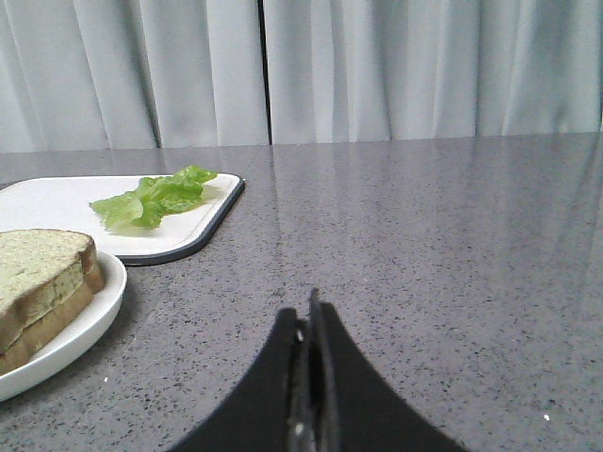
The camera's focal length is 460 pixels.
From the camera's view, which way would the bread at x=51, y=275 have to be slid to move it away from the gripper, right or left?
left
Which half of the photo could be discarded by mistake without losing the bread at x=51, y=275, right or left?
right
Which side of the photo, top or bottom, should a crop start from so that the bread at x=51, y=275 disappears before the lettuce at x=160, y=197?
bottom
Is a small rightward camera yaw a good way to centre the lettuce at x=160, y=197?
no
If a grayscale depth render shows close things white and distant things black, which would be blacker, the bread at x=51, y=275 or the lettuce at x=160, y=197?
the lettuce
